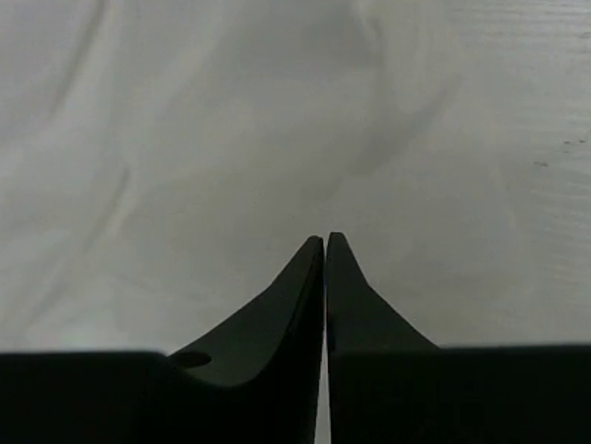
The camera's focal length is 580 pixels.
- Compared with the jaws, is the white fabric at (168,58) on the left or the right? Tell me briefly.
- Left, as far as I can tell.
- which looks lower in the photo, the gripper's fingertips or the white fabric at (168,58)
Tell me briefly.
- In the photo, the gripper's fingertips appear lower than the white fabric at (168,58).
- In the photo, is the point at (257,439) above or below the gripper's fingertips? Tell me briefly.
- The point at (257,439) appears below the gripper's fingertips in the photo.
